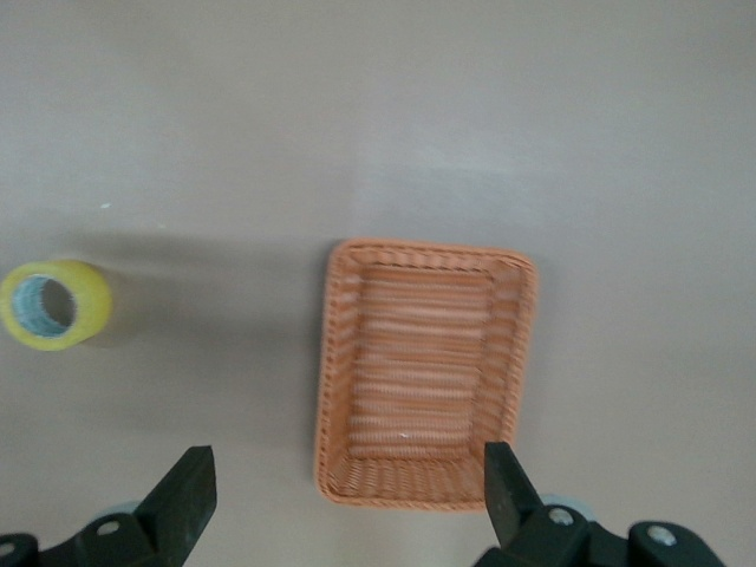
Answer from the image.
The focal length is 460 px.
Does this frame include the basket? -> Yes
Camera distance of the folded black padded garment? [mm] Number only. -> Not found
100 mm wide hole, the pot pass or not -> Not visible
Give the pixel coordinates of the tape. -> [83, 311]
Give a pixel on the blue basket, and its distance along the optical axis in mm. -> Can't see any blue basket
